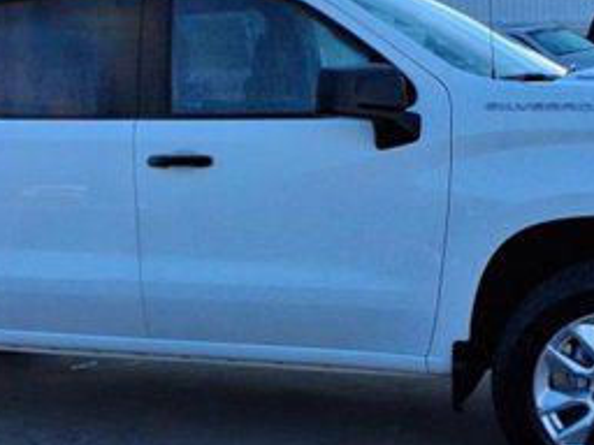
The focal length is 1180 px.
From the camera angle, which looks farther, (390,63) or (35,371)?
(35,371)

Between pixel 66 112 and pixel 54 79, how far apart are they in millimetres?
160

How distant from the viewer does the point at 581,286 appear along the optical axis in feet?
13.1

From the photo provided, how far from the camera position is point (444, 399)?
5.48m

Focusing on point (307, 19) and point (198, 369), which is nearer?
point (307, 19)

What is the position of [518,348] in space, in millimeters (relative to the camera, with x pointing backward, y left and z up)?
(-4067, -759, -435)

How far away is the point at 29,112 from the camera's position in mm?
4708

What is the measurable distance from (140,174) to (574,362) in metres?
1.72

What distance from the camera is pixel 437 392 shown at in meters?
5.58

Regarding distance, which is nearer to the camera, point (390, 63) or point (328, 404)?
point (390, 63)

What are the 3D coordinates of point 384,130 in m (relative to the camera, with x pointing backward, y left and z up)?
(-4.13, -0.30, 0.32)

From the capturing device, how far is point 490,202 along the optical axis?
4.05 m

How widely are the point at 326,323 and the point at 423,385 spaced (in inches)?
60.9

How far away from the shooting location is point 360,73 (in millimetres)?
4011

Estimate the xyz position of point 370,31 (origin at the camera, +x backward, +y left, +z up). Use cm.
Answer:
(-427, -26, 68)

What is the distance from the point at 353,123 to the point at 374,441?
1441 millimetres

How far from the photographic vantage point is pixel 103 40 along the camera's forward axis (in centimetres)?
466

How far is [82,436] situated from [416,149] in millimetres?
2037

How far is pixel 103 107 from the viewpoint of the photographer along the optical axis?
15.1 feet

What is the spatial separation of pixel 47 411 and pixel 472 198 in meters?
2.46

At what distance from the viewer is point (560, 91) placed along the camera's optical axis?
4.01 metres
